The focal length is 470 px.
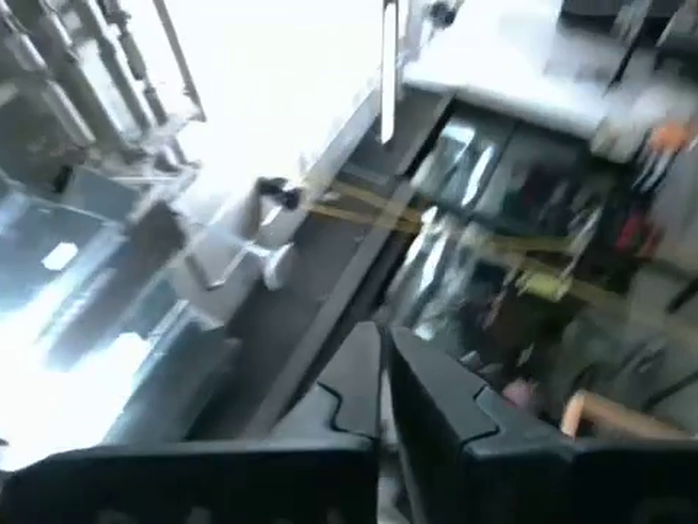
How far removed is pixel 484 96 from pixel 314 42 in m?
1.715

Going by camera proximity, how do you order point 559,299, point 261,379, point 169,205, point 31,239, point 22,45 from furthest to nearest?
point 261,379 → point 169,205 → point 559,299 → point 31,239 → point 22,45

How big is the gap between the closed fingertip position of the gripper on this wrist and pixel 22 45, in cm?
265.1

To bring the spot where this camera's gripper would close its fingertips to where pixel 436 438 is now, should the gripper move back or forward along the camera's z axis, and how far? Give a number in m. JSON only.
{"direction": "back", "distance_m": 0.043}

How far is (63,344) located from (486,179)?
3.432 metres

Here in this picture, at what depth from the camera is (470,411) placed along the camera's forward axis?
0.216 ft

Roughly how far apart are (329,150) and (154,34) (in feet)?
5.722

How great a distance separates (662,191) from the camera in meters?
4.303

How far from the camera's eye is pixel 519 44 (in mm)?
4086

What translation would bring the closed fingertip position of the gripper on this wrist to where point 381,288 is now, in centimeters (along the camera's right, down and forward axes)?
(25.3, 19.7, 369.8)

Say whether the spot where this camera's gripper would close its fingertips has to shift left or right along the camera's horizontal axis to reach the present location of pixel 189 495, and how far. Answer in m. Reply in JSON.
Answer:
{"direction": "left", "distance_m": 0.023}

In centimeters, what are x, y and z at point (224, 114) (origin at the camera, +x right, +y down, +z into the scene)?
(-81.3, -96.6, 307.7)

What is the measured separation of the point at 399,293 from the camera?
12.356ft

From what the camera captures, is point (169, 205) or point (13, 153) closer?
point (13, 153)

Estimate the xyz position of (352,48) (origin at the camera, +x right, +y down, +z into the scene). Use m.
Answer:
(0.029, -1.732, 3.817)

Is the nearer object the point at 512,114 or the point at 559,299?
the point at 559,299

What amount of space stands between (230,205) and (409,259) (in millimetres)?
1471

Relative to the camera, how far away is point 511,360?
2711 millimetres

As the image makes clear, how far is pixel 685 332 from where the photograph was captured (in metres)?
2.871

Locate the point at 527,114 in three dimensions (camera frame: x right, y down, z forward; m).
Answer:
(1.602, -1.328, 4.222)

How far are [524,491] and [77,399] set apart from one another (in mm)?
3288

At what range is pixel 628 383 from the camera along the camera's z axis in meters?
3.254

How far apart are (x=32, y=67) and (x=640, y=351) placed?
3.996 m

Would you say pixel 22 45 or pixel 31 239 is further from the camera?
pixel 31 239

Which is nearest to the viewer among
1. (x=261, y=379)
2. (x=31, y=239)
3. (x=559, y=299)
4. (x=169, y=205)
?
(x=31, y=239)

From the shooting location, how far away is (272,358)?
11.696 ft

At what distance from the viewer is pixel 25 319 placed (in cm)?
244.6
